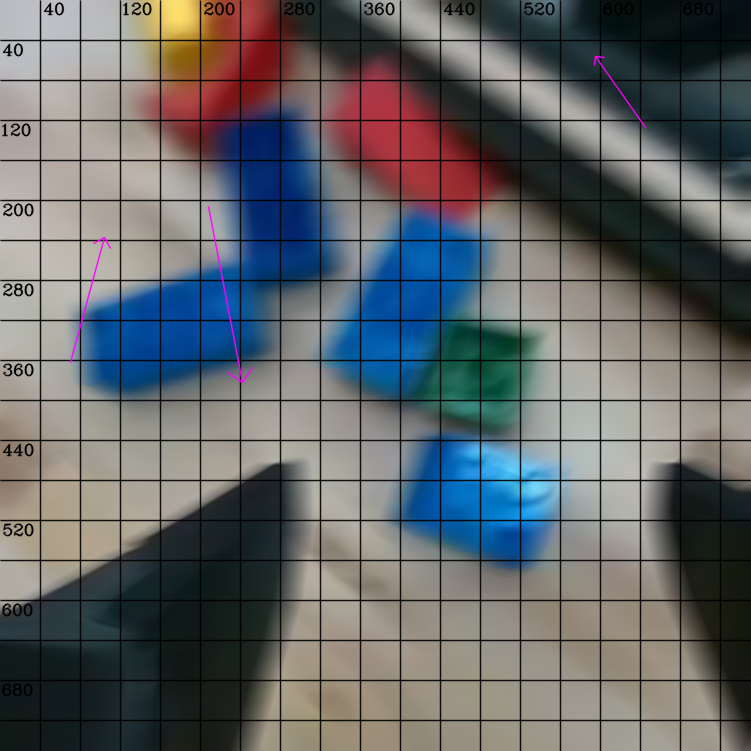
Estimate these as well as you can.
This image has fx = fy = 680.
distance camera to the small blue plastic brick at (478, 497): 8 inches
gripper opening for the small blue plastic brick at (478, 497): 2 inches
